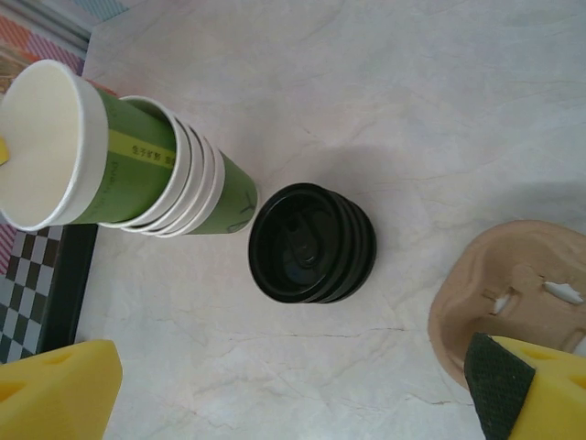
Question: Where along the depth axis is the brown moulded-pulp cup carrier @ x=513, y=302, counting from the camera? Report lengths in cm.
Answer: 23

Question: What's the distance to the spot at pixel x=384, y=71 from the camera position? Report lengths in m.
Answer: 0.32

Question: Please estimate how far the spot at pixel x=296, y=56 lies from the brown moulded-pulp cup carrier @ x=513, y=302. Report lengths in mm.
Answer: 304

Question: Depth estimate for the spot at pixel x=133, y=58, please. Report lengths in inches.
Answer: 22

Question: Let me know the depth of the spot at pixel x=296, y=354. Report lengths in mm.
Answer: 317

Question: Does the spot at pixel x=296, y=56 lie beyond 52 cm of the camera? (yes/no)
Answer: no

